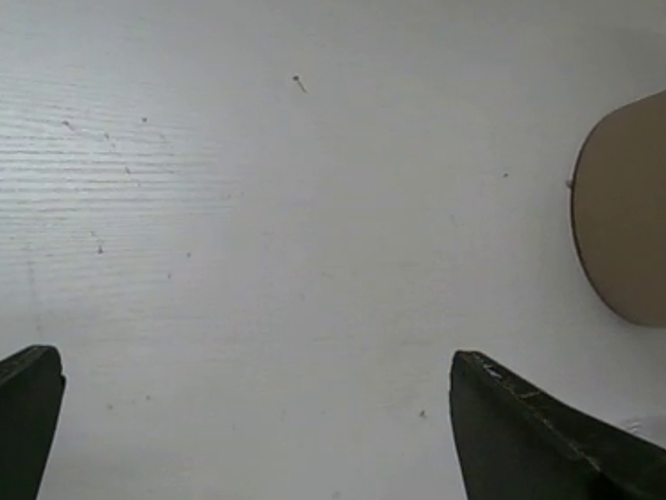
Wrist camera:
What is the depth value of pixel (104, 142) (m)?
0.327
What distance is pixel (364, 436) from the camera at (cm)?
38.6
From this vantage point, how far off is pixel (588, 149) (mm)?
481
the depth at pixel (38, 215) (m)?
0.309
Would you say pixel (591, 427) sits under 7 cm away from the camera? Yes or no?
no
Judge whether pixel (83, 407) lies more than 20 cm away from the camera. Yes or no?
yes
